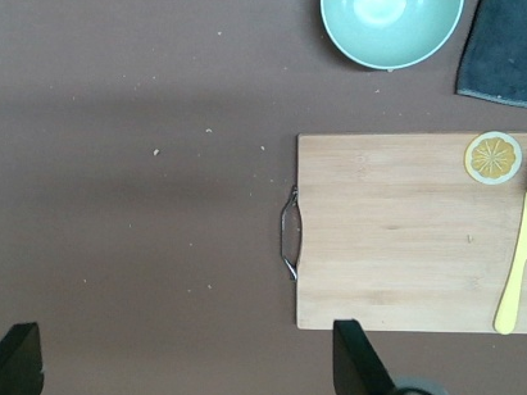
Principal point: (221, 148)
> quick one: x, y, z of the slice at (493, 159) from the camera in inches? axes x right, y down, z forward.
[11.5, 0.5, 20.8]
